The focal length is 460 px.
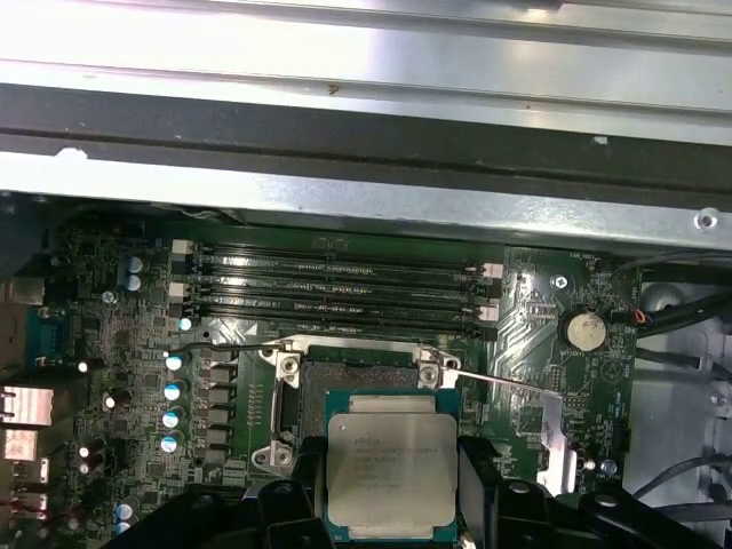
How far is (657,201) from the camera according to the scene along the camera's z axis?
8.2 cm

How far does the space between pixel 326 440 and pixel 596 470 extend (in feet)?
0.545

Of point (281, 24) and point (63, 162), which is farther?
point (281, 24)

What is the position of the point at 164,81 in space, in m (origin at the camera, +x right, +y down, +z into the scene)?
(-0.111, -0.111, 0.250)

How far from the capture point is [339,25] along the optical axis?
25.2cm

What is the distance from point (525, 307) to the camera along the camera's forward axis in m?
0.234

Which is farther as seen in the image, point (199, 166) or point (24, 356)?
point (24, 356)

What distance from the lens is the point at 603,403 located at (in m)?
0.236

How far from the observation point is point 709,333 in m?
0.253

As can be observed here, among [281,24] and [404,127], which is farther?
[281,24]

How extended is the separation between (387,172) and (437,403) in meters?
0.102

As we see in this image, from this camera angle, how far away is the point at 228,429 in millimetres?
231

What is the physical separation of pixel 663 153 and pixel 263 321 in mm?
188

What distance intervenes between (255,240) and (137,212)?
0.187 feet

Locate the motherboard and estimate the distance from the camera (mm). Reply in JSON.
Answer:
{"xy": [114, 343], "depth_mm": 231}

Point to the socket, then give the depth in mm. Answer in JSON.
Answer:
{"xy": [355, 379], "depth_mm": 229}

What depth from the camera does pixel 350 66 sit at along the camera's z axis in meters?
0.253

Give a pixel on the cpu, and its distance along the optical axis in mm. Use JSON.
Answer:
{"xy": [392, 469], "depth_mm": 149}

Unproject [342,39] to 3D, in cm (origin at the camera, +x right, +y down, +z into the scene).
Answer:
(-1.2, -13.6, 25.3)

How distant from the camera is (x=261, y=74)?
251mm
